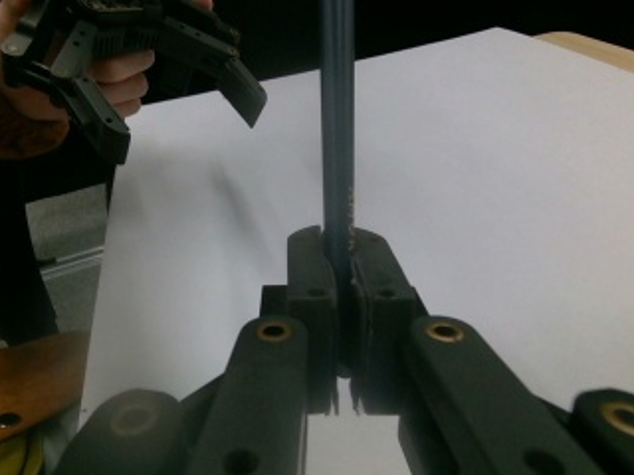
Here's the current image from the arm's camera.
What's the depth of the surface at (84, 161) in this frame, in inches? 54.0 in.
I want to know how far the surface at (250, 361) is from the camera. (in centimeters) Approximately 6.4 cm.
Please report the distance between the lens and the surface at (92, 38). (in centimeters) About 21.6 cm.
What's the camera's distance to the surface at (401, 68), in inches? The surface at (401, 68) sits about 19.8 in away.
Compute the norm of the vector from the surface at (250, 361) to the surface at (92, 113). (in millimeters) My estimate is 174 mm.
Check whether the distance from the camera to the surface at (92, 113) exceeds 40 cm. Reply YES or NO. NO.
